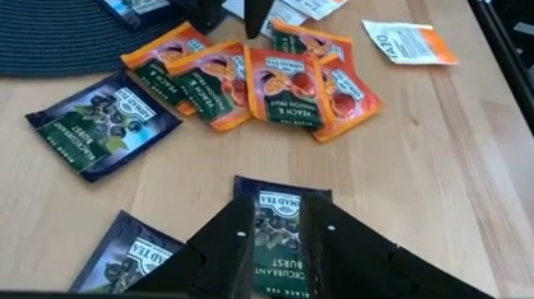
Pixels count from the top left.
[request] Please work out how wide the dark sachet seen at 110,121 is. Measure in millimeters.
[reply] about 71 mm
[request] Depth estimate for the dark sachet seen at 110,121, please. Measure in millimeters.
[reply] about 265 mm
